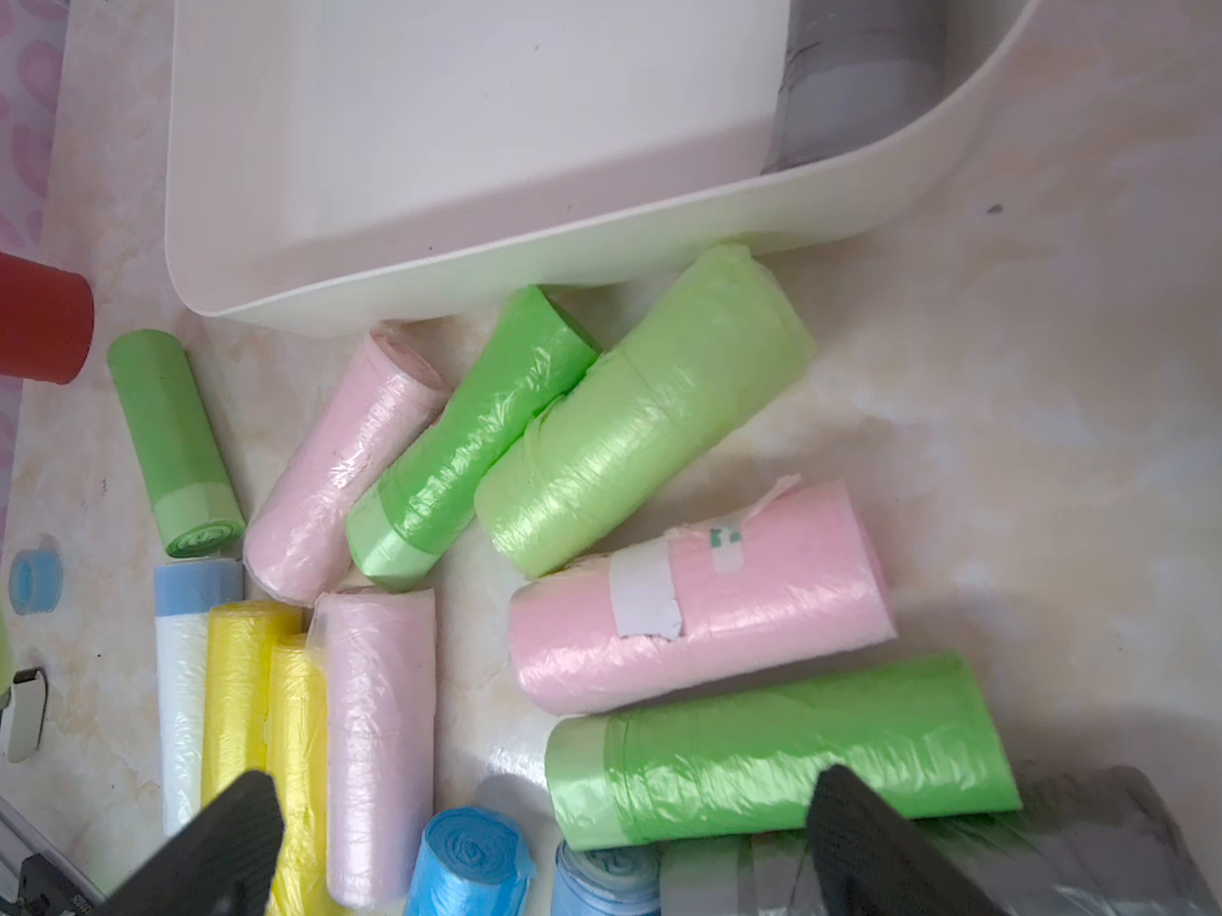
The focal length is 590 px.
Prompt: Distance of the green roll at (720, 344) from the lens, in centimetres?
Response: Approx. 19.7cm.

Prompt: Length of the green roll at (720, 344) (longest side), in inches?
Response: Approx. 5.3in.

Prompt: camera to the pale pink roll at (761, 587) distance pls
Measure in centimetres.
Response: Approx. 18.8cm.

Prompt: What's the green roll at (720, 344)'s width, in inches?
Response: Approx. 1.9in.

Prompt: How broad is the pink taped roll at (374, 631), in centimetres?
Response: Approx. 4.8cm.

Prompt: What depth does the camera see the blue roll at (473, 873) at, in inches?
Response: Approx. 9.9in.

